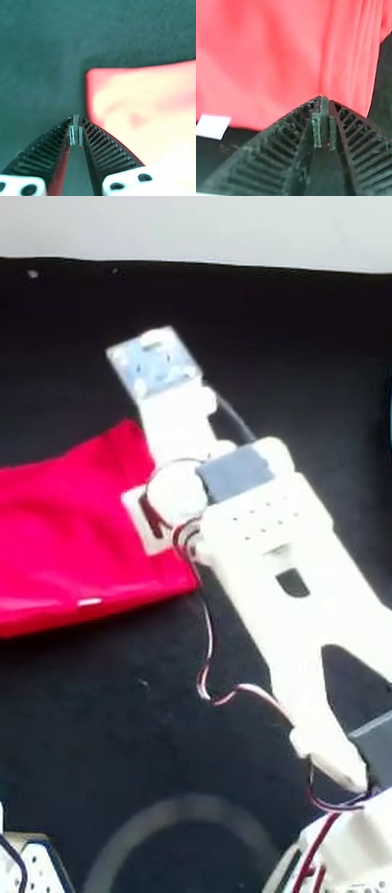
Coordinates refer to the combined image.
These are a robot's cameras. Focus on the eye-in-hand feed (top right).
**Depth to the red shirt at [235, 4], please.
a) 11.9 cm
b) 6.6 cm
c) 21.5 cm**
c

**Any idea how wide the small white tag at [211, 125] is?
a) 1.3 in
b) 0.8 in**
b

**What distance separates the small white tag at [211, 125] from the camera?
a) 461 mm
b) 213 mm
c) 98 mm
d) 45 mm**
b

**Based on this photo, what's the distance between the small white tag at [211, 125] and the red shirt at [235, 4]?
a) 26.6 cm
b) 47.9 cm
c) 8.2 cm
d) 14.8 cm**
c

